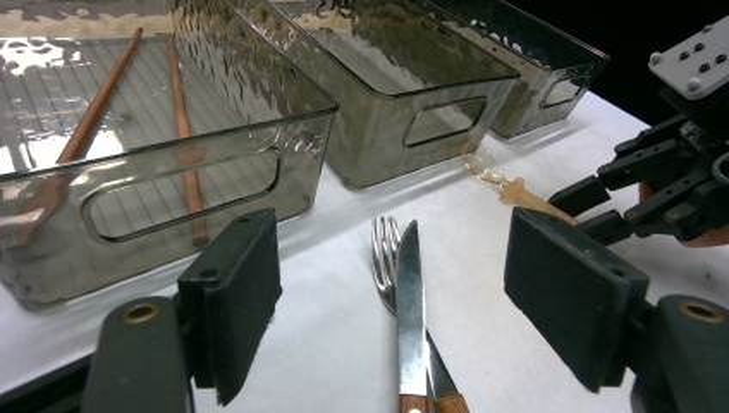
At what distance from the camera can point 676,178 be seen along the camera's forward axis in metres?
0.25

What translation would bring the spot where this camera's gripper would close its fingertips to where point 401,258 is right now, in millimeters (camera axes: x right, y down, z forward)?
(12, 23, 105)

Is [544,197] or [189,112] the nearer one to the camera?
[189,112]

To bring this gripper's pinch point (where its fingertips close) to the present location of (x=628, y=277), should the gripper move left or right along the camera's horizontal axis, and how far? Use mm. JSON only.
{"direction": "right", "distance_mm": 36}

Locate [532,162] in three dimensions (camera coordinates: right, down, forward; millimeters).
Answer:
(161, -43, 358)

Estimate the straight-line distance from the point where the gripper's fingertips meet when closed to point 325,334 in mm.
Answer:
96

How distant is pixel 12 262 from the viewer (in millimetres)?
136

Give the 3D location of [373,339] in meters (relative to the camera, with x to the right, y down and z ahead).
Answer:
(0.005, 0.068, 0.190)

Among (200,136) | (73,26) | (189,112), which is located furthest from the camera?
(73,26)

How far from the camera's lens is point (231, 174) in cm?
24.2

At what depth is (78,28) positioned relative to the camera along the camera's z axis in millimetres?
311

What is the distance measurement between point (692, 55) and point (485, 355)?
0.677 ft

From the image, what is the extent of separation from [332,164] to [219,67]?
12.4 cm

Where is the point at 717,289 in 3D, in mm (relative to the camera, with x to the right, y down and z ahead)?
(276, 65, 289)

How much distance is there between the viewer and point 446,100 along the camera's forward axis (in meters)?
0.25

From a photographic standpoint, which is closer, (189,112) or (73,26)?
(189,112)

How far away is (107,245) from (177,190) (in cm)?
6.8

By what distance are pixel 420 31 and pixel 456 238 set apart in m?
0.22

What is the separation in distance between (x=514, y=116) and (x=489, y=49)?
0.07m

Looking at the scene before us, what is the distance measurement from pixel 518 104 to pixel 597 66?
0.400 ft

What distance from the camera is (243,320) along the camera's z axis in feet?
0.25

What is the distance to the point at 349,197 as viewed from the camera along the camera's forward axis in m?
0.26

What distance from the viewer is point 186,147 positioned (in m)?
0.15

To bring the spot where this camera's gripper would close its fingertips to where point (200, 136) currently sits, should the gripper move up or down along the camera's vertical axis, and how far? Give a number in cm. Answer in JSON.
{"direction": "up", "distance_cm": 3.6}

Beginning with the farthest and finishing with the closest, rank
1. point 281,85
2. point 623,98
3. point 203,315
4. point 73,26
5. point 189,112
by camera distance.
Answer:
point 623,98 > point 73,26 > point 189,112 > point 281,85 > point 203,315

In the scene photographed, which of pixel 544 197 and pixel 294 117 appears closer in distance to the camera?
pixel 294 117

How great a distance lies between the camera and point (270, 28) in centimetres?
27.6
